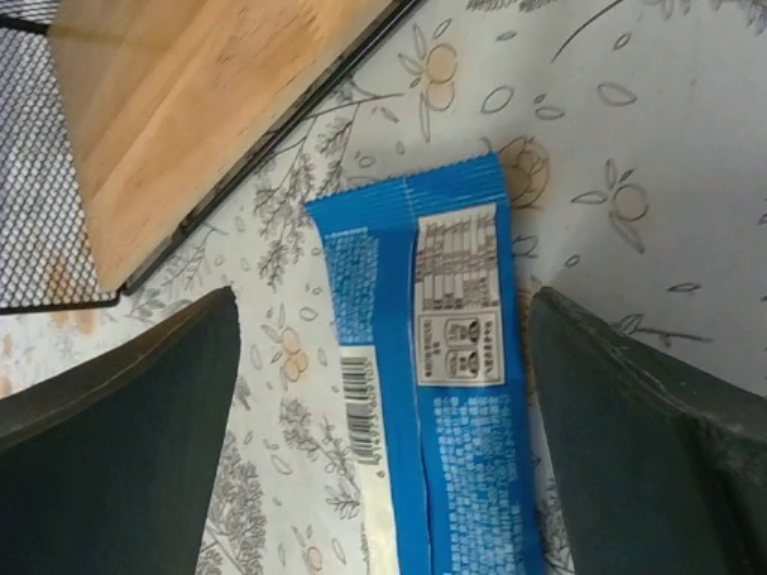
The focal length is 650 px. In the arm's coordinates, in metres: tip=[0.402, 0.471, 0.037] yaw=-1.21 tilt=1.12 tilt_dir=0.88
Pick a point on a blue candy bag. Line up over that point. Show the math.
Blue candy bag: pixel (413, 230)
Where the gripper would land: (428, 296)
Gap right in the picture ~ -0.005 m
Gap up in the picture ~ 0.017 m
Picture right, in the arm's axes = (cos(yaw), sin(yaw)) = (cos(-1.21), sin(-1.21)) = (0.353, -0.936)
Picture up, in the arm's axes = (-sin(yaw), cos(yaw)) = (0.936, 0.353)
Move = gap right * picture right + gap up * picture up = -0.005 * (0.353, -0.936) + 0.017 * (0.936, 0.353) = (0.014, 0.011) m
Target = tip + move = (0.402, 0.471) + (0.014, 0.011) = (0.416, 0.482) m
Distance to move = sqrt(0.014**2 + 0.011**2) = 0.018 m
Lined up before the move (within 0.02 m)? 0.018 < 0.02, so yes
